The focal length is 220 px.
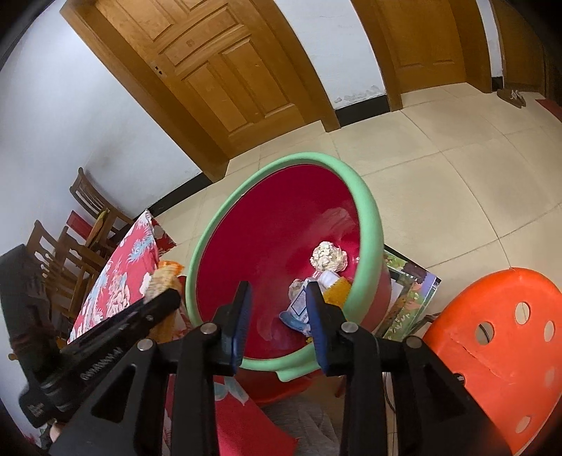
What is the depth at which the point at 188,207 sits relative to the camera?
1571 mm

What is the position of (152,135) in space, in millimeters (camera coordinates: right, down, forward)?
(-859, -665, 1182)

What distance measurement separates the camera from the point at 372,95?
997mm

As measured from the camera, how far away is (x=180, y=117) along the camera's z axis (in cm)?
119.4

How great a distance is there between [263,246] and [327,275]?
0.425 ft

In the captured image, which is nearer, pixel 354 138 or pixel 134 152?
pixel 354 138

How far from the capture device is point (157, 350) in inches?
2.54

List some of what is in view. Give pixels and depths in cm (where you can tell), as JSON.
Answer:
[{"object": "orange stool", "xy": [499, 336]}, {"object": "beige tiled floor", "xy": [439, 168], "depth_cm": 72.0}, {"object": "red basin", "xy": [267, 245], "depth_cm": 36.9}]

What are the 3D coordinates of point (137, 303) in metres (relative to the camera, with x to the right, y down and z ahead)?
(-0.137, 0.069, 0.168)

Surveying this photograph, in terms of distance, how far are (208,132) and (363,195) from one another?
1.555m

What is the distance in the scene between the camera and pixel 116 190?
4.997 ft

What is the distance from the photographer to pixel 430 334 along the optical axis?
0.174 meters

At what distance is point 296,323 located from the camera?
35.9 centimetres

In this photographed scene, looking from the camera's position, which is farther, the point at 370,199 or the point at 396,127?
the point at 396,127

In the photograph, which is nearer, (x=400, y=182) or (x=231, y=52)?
(x=400, y=182)

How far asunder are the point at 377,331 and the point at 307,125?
4.584 ft

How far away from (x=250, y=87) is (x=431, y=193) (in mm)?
1202

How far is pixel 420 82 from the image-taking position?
0.981m
